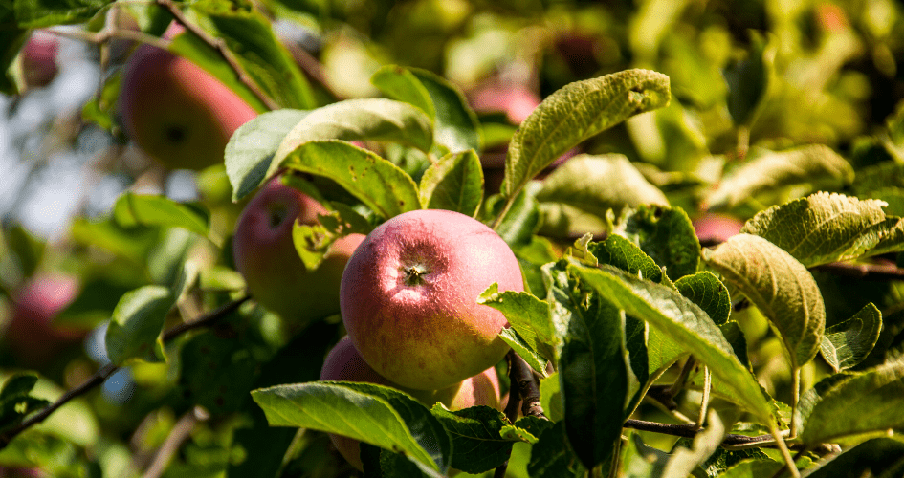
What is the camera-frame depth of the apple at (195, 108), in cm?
180.7
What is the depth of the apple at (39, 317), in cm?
295.3
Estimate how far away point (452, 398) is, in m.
1.590
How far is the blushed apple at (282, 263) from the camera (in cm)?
166.0
